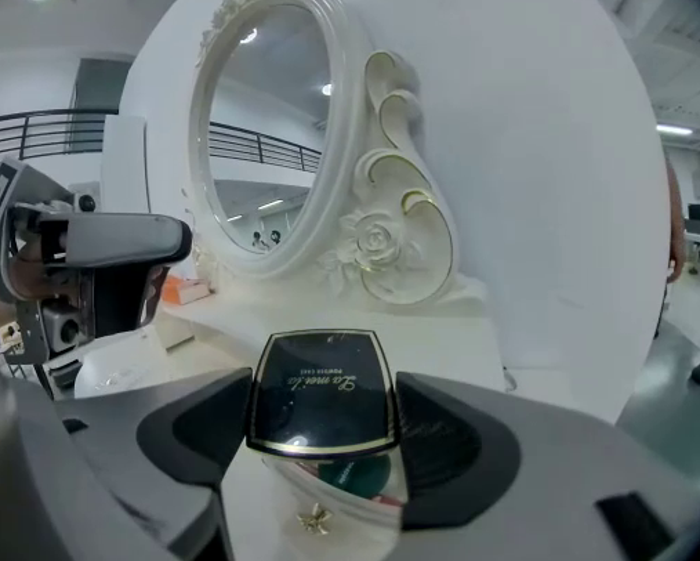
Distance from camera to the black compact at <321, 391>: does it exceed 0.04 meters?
yes
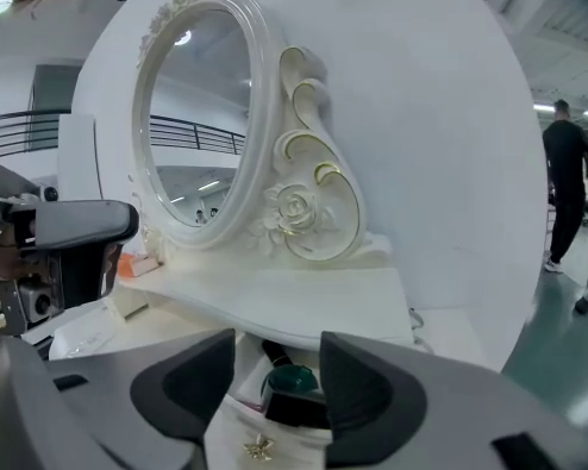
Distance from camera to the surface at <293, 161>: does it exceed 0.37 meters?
no
